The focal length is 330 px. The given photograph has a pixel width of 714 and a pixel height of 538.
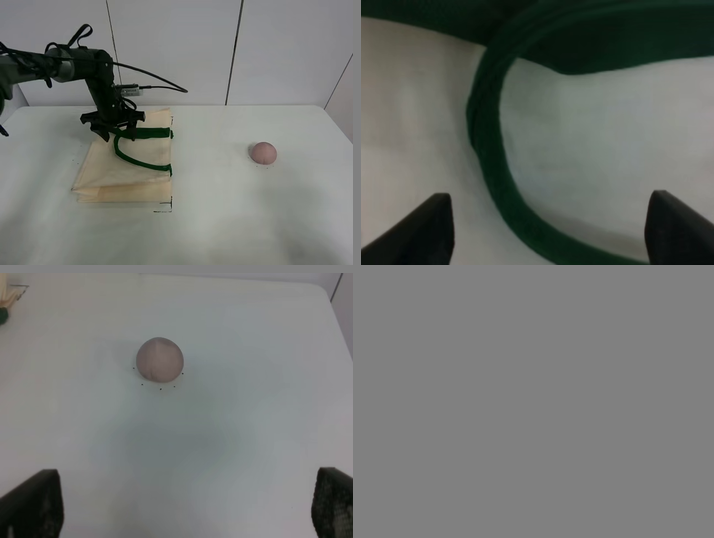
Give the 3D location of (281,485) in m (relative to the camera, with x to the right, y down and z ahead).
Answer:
(0.124, 0.091, 0.389)

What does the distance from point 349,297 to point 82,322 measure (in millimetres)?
502

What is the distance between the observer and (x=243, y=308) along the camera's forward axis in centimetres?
61.1

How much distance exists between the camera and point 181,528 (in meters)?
0.36

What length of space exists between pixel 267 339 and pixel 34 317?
412 mm

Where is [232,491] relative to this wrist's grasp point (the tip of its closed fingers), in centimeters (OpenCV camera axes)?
(6.1, 6.6, 26.6)

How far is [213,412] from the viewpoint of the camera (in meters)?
0.46

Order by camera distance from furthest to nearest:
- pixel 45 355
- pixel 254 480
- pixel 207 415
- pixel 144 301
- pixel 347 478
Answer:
pixel 144 301
pixel 45 355
pixel 207 415
pixel 254 480
pixel 347 478

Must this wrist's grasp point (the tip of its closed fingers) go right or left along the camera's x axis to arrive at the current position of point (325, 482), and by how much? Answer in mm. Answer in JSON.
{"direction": "right", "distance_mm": 45}

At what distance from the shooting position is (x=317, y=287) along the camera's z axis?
0.65 meters

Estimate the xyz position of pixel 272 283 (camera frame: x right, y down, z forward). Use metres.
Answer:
(0.192, -0.245, 0.663)

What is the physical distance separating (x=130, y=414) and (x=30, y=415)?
0.14m

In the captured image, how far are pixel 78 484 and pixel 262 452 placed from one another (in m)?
0.23

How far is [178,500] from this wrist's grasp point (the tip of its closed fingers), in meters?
0.27

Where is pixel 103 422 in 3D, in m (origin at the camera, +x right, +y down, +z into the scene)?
(-0.097, 0.020, 0.450)

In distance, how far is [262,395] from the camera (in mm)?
477

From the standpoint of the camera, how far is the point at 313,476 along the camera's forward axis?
15.61 inches

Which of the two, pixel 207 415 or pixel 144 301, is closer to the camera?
pixel 207 415

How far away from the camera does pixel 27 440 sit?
43.1 centimetres

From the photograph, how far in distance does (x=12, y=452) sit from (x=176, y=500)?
8.46 inches

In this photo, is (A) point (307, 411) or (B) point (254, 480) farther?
(A) point (307, 411)

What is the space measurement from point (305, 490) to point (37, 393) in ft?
1.24

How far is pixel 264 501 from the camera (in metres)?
0.38

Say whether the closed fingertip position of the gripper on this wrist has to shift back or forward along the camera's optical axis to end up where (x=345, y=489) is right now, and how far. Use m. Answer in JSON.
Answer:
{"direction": "back", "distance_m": 0.021}

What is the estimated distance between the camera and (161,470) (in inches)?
15.86

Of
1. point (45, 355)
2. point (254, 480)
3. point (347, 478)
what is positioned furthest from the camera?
point (45, 355)

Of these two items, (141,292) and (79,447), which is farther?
(141,292)
